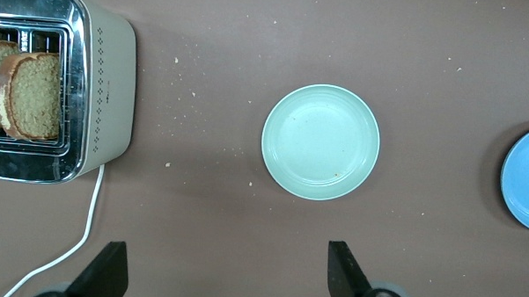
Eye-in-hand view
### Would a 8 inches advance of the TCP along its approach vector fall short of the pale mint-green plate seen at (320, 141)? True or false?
true

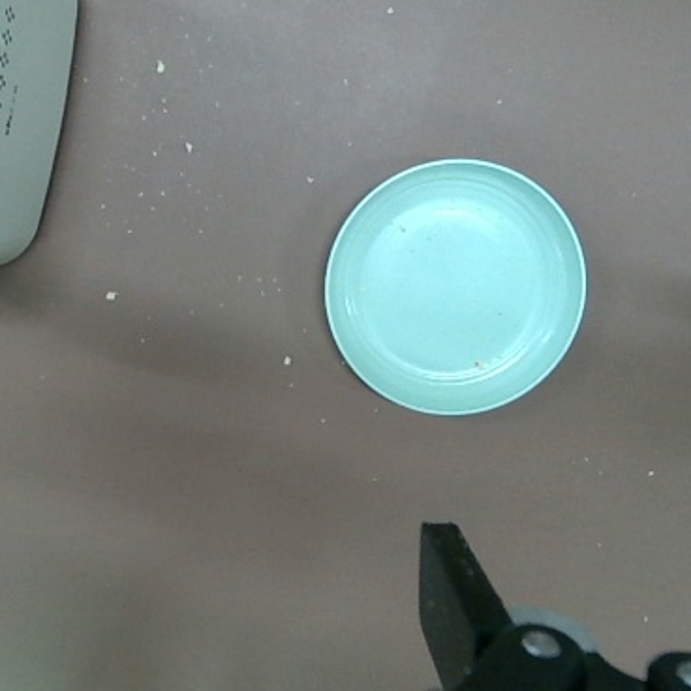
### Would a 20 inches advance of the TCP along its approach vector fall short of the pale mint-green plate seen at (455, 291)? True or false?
false

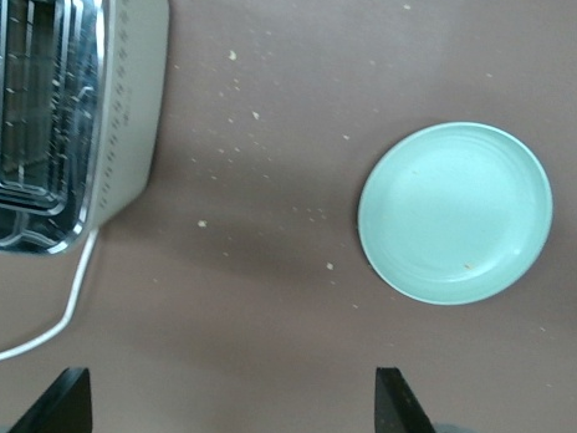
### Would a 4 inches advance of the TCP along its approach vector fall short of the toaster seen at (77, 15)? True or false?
true

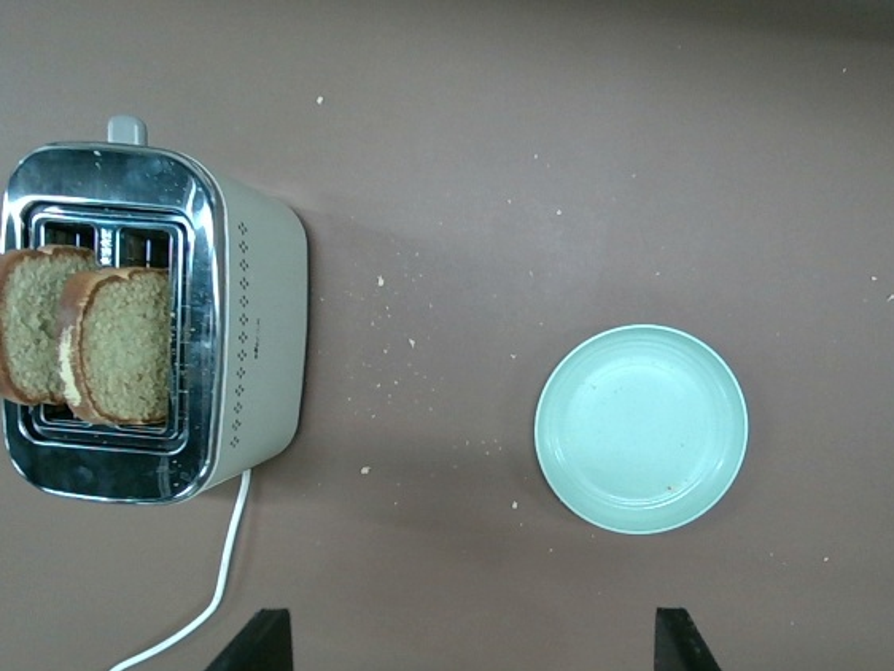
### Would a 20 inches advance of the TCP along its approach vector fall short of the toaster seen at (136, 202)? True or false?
false

